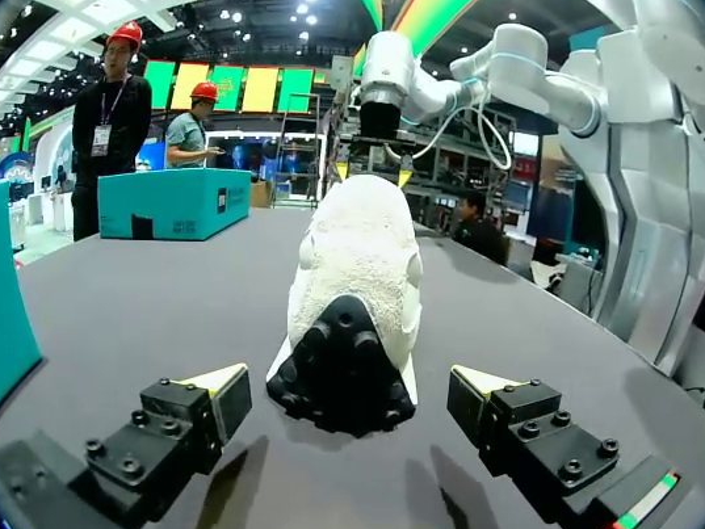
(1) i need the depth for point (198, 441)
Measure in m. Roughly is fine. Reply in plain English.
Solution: Point (198, 441) appears at a camera distance of 0.06 m.
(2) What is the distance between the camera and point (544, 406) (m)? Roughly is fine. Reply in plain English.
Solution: The range from the camera to point (544, 406) is 0.06 m.
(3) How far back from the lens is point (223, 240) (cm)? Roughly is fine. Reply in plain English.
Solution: The depth of point (223, 240) is 50 cm.
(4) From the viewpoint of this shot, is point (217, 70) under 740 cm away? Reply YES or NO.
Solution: YES.
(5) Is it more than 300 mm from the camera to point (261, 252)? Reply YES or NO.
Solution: YES.
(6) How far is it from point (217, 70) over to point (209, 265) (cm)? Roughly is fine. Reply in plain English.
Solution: The direct distance between point (217, 70) and point (209, 265) works out to 606 cm.
